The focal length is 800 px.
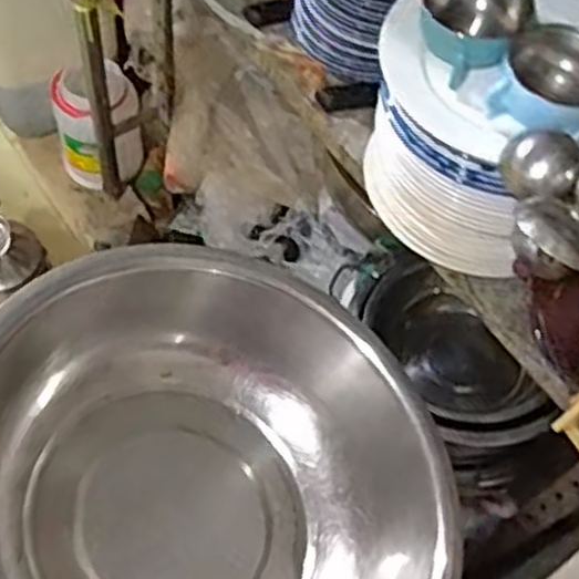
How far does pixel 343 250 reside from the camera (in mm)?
1446

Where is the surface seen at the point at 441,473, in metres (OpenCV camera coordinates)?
(0.113, 0.138, 0.607)

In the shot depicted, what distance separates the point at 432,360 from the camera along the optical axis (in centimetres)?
115.3

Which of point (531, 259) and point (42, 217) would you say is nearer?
point (531, 259)

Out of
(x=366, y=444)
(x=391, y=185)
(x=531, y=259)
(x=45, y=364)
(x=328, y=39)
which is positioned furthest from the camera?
(x=328, y=39)

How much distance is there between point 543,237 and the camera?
67.4cm

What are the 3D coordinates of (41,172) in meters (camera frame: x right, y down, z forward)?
(-0.620, -0.293, 1.967)

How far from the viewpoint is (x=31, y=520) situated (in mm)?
575

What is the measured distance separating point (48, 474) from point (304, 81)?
0.700 m

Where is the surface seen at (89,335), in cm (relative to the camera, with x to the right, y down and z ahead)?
(-15.2, 3.5, 59.6)

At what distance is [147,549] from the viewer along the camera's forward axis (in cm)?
60.0

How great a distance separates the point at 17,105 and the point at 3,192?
0.770ft

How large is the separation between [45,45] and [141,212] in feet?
1.371

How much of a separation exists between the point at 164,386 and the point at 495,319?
44.8 centimetres

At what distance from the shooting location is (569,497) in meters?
1.011

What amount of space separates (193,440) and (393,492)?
0.524ft

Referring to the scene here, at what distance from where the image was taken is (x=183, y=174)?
1.599 m

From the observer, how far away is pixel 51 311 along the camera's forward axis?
0.570 m

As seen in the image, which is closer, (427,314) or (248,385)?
(248,385)

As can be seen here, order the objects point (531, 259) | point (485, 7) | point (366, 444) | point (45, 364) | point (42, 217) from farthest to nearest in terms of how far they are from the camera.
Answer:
point (42, 217)
point (485, 7)
point (531, 259)
point (366, 444)
point (45, 364)

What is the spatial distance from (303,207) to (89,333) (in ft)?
2.987

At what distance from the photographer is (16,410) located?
0.560 metres

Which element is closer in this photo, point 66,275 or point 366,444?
point 66,275
